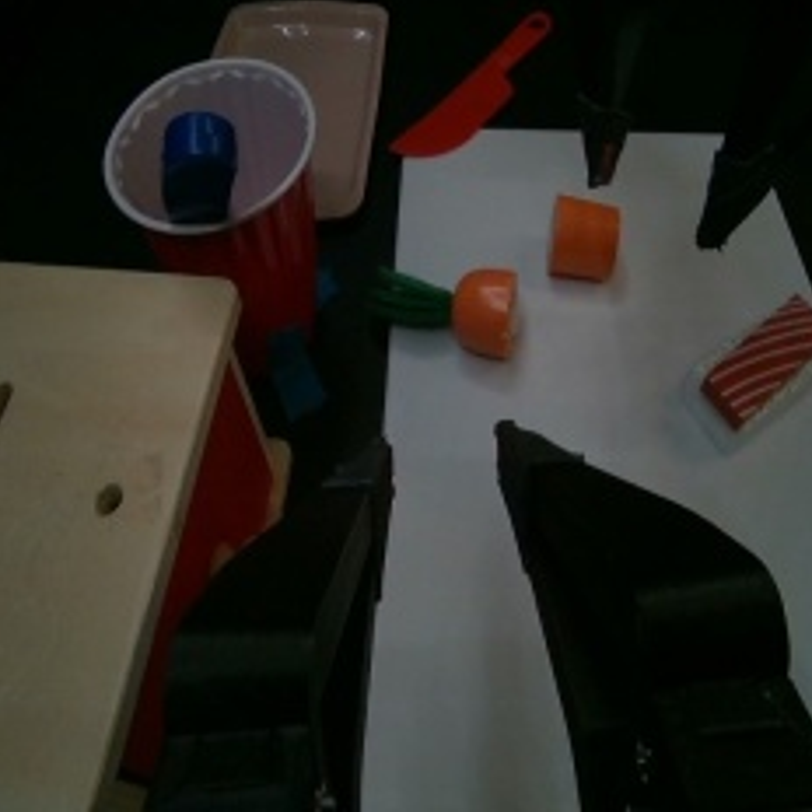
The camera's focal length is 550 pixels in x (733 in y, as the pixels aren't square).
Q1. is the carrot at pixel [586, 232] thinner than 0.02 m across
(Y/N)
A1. N.

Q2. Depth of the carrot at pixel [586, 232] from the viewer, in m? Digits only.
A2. 0.333

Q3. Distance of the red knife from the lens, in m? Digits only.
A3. 0.445

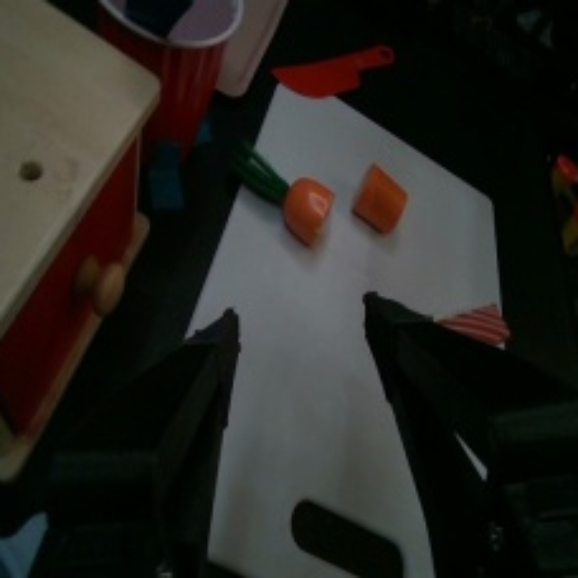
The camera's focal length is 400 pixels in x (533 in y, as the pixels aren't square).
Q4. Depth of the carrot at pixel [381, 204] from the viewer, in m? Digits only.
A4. 0.356

